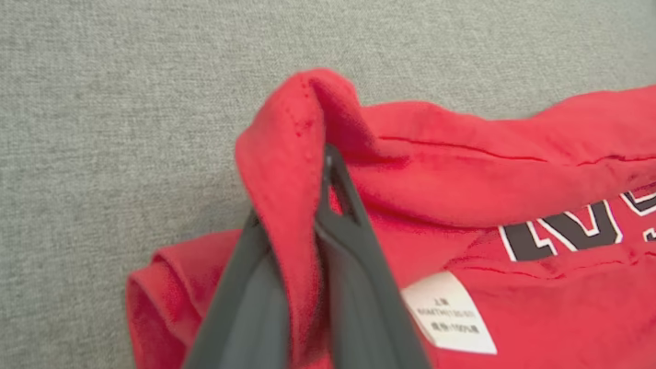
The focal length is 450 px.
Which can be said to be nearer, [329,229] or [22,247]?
[329,229]

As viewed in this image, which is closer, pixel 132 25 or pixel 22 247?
pixel 22 247

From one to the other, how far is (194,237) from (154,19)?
82 millimetres

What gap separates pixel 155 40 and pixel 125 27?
1.1 cm

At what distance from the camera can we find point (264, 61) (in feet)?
0.556

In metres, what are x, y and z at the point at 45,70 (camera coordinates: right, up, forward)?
(-0.088, 0.035, 0.130)

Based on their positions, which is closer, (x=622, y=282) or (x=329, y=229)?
(x=329, y=229)

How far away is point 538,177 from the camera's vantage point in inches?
6.81

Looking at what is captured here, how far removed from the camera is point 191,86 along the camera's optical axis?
151 millimetres

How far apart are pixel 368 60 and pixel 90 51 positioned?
113mm

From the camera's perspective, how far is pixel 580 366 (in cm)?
18.2

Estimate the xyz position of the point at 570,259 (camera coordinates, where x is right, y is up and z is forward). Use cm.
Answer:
(10.4, -3.1, 20.3)

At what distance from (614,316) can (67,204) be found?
0.709 feet

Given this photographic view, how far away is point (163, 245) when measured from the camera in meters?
0.129

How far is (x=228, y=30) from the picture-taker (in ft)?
0.547

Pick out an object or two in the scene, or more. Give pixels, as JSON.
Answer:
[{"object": "red cloth", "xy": [294, 184]}]

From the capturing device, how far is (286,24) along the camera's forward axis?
0.181 m

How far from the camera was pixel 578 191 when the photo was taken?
186 mm
